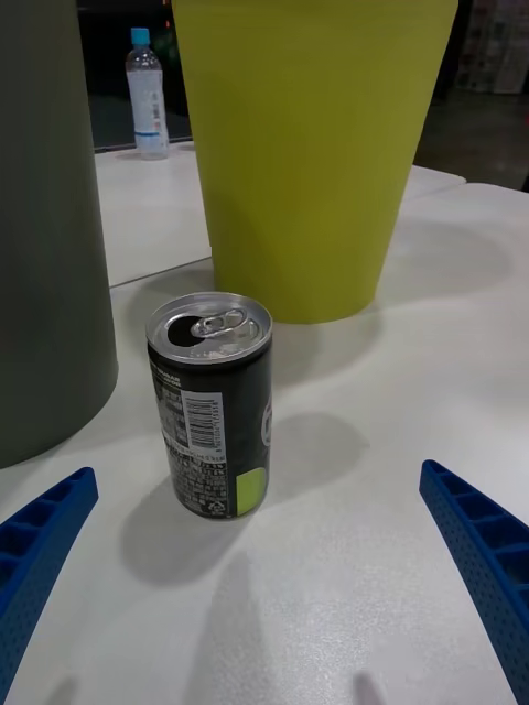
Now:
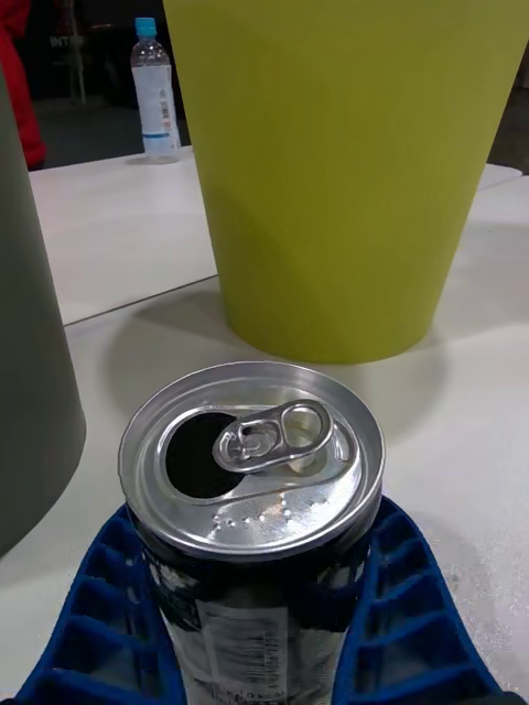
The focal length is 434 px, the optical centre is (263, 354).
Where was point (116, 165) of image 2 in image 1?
[109, 159]
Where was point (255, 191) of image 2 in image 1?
[245, 194]
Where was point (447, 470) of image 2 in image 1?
[373, 387]
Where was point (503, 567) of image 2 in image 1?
[400, 437]
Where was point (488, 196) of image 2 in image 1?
[434, 200]
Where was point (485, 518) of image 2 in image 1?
[393, 413]
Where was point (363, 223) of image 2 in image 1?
[319, 219]
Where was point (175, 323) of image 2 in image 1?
[178, 293]
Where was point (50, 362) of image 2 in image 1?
[109, 305]
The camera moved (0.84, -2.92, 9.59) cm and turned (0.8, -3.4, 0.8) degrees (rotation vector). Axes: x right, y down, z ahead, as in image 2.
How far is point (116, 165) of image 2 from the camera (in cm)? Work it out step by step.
Same point in image 1: (109, 159)
Lens distortion: small
With the camera's turn undone = (109, 159) rotated by (-0.8, 3.4, -0.8) degrees = (136, 172)
Disparity in x = 136 - 116 = 20 px
Pixels from centre = 136 - 263 = -127 px
Depth = (focal length * move right - pixels from centre * move ahead) / disparity = (434 * 0.84 - (-127) * 9.59) / 20 = (364.56 - (-1217.93)) / 20 = 1582.49 / 20 = 79.1 cm
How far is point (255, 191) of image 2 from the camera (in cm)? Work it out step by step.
Same point in image 1: (245, 194)
Lens distortion: small
With the camera's turn undone = (245, 194) rotated by (-0.8, 3.4, -0.8) degrees = (269, 201)
Disparity in x = 269 - 255 = 14 px
Pixels from centre = 269 - 263 = 6 px
Depth = (focal length * move right - pixels from centre * move ahead) / disparity = (434 * 0.84 - 6 * 9.59) / 14 = (364.56 - 57.54) / 14 = 307.02 / 14 = 21.9 cm
